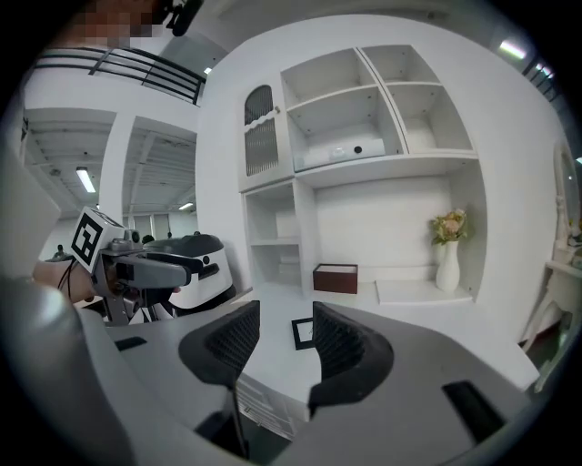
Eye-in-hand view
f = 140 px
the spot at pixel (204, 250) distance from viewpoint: 78.5 centimetres.
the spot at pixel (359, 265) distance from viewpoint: 64.9 centimetres.
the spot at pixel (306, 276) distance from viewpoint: 55.8 centimetres.
